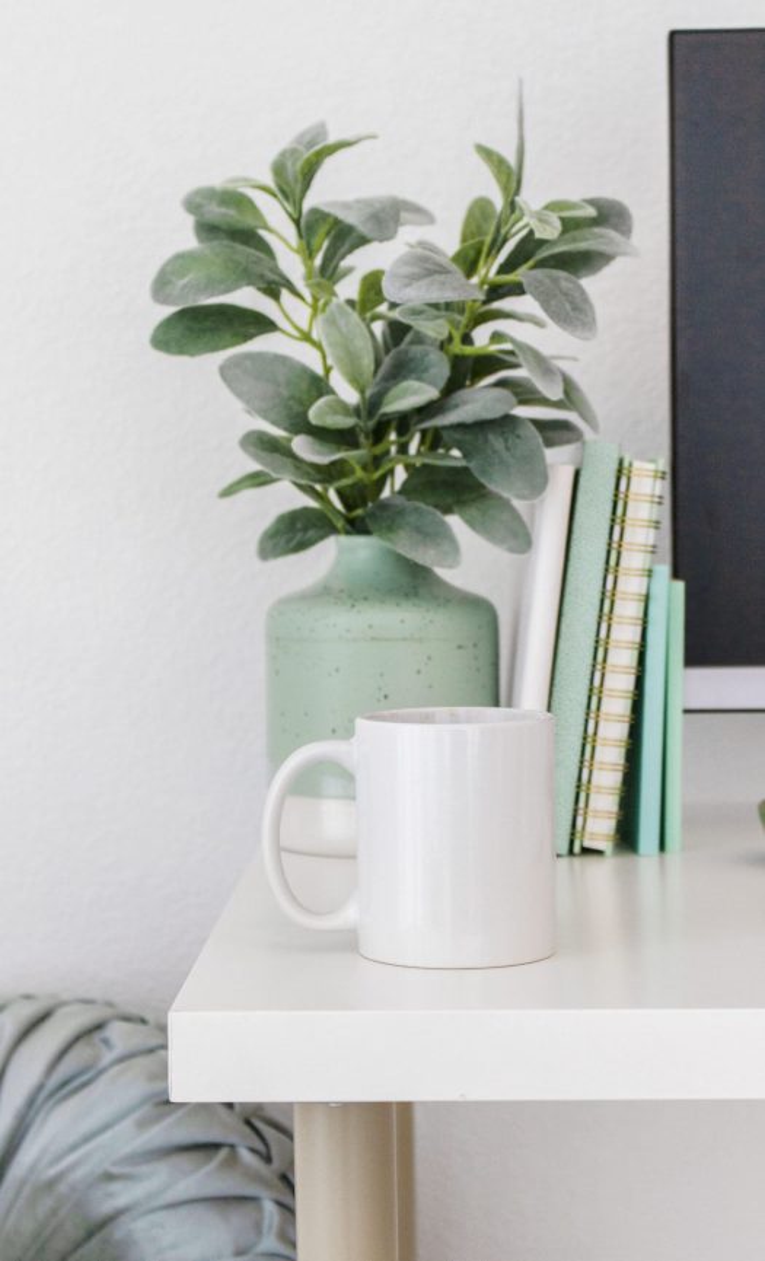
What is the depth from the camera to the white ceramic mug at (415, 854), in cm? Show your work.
Opposite edges: (261, 838), (552, 838)
Real span across the line of sight ≈ 13.7 cm
Span in the image = 552 − 261 = 291 px
Focal length ≈ 2690 px
Depth = focal length × real span / span in the image = 2690 × 13.7 / 291 = 126.6 cm
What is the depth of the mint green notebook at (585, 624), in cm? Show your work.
Opposite edges: (608, 444), (556, 853)
Real span across the line of sight ≈ 23.0 cm
Span in the image = √((608 − 556)² + (853 − 444)²) = 412 px
Depth = focal length × real span / span in the image = 2690 × 23.0 / 412 = 150.2 cm
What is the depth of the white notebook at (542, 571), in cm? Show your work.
Opposite edges: (556, 463), (527, 709)
Real span across the line of sight ≈ 13.8 cm
Span in the image = √((556 − 527)² + (709 − 463)²) = 248 px
Depth = focal length × real span / span in the image = 2690 × 13.8 / 248 = 149.7 cm
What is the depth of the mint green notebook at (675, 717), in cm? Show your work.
Opposite edges: (675, 580), (672, 854)
Real span across the line of sight ≈ 15.4 cm
Span in the image = √((675 − 672)² + (854 − 580)²) = 274 px
Depth = focal length × real span / span in the image = 2690 × 15.4 / 274 = 151.2 cm
